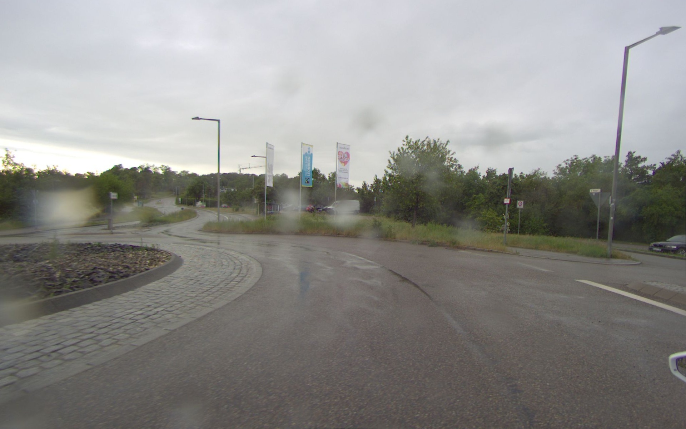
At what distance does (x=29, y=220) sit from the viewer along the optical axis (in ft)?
115

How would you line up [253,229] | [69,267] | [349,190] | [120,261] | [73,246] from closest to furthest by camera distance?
[69,267] → [120,261] → [73,246] → [253,229] → [349,190]

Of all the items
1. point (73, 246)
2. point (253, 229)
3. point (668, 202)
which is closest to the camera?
point (73, 246)

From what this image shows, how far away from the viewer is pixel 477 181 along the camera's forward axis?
54394mm

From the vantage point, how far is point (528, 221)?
132 ft

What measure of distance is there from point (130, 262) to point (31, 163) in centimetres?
5222

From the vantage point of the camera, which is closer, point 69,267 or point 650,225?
point 69,267

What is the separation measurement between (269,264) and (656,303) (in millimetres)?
7656

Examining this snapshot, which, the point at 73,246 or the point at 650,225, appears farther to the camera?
the point at 650,225

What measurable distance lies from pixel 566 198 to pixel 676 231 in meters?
14.9

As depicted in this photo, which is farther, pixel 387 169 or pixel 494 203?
pixel 494 203

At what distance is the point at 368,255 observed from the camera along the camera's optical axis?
1094 cm

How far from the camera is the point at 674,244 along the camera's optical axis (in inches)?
833

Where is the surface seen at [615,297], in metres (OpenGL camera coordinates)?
(4.74, -1.36, -6.18)

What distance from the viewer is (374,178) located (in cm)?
6308

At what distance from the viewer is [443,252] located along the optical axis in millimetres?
11469

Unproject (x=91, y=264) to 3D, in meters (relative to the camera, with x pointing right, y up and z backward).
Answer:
(-5.07, -0.89, -7.01)

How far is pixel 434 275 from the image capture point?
776 cm

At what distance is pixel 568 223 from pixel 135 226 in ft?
154

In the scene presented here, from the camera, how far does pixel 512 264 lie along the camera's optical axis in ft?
30.6

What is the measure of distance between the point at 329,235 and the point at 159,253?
29.0 feet

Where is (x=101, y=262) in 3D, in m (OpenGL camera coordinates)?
(-5.04, -0.90, -7.25)

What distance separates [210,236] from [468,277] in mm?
22735
